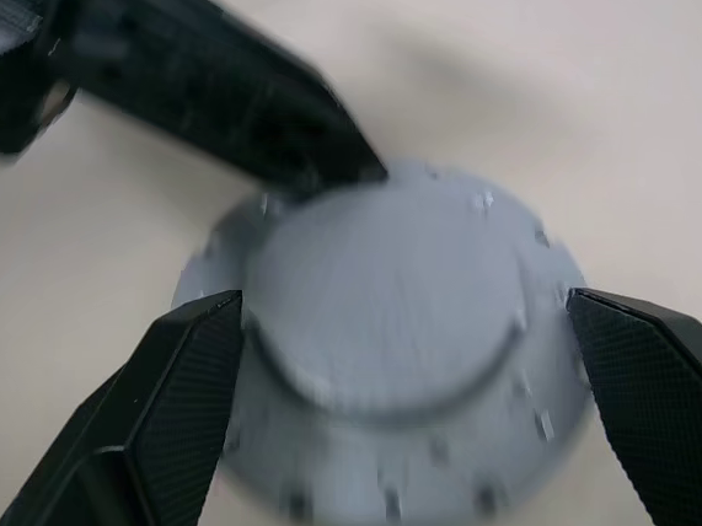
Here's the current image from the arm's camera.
[INFO] point (695, 489) observed depth (cm): 6.4
[INFO] point (330, 90) depth (from camera) (cm): 10.7
[INFO] point (359, 457) depth value (cm): 8.5
[INFO] camera-nearest of point (319, 386) and point (199, 268): point (319, 386)
[INFO] point (579, 333) observed depth (cm): 9.5
[INFO] point (439, 344)–point (695, 489) distance (cm): 4.2
[INFO] point (319, 386) ↔ point (199, 268) distance (cm): 4.0
